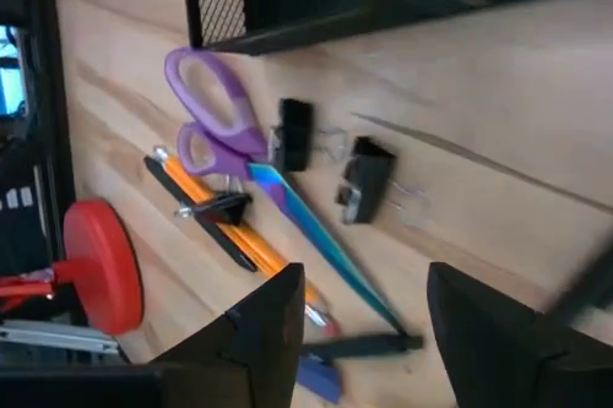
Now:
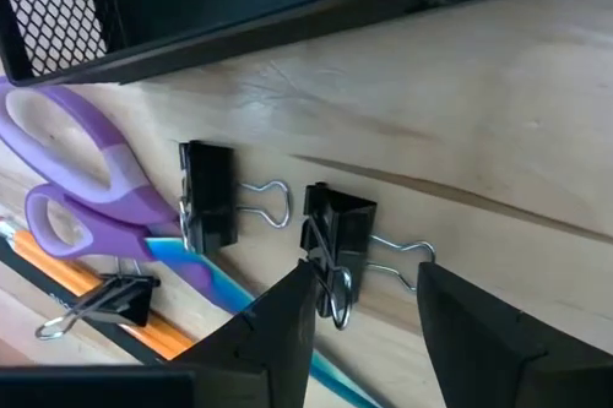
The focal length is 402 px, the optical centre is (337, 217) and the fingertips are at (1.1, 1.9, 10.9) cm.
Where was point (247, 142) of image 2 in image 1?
[323, 101]
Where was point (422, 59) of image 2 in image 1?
[438, 51]
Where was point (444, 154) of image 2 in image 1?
[446, 120]
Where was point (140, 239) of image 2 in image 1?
[245, 164]
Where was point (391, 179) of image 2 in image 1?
[411, 133]
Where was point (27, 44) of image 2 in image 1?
[203, 25]
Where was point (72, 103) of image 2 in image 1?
[219, 67]
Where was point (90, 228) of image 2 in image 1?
[215, 154]
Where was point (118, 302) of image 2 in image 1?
[221, 208]
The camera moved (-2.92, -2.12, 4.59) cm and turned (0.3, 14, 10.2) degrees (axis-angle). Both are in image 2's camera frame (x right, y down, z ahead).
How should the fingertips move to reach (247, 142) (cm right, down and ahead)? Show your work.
Match in image 1: (323, 101)
Lens distortion: small
With the camera's turn undone = (323, 101) rotated by (-0.3, -14, -10.2) degrees = (201, 112)
Disparity in x = 201 - 247 = -46 px
Pixels from centre = 201 - 337 = -136 px
Depth = (focal length * move right - pixels from centre * move ahead) / disparity = (402 * (-2.92) - (-136) * 4.59) / (-46) = (-1173.84 - (-624.24)) / (-46) = -549.6 / (-46) = 11.9 cm
Right of the camera = (x - centre x) * depth / focal length = (247 - 337) * 11.9 / 402 = -2.7 cm
Down from the camera = (y - centre y) * depth / focal length = (142 - 217) * 11.9 / 402 = -2.2 cm
From the fingertips = (right, down, depth) - fingertips = (-2.7, -2.2, 11.9) - (1.1, 1.9, 10.9) = (-3.8, -4.1, 1.0) cm
If I closed now, would that point be between the fingertips? no
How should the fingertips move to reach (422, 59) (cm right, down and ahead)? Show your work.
Match in image 1: (438, 51)
Lens distortion: small
With the camera's turn undone = (438, 51) rotated by (-0.3, -14, -10.2) degrees = (308, 51)
Disparity in x = 308 - 422 = -114 px
Pixels from centre = 308 - 337 = -29 px
Depth = (focal length * move right - pixels from centre * move ahead) / disparity = (402 * (-2.92) - (-29) * 4.59) / (-114) = (-1173.84 - (-133.11)) / (-114) = -1040.73 / (-114) = 9.1 cm
Right of the camera = (x - centre x) * depth / focal length = (422 - 337) * 9.1 / 402 = 1.9 cm
Down from the camera = (y - centre y) * depth / focal length = (59 - 217) * 9.1 / 402 = -3.6 cm
From the fingertips = (right, down, depth) - fingertips = (1.9, -3.6, 9.1) - (1.1, 1.9, 10.9) = (0.8, -5.5, -1.8) cm
If I closed now, would that point be between the fingertips? no
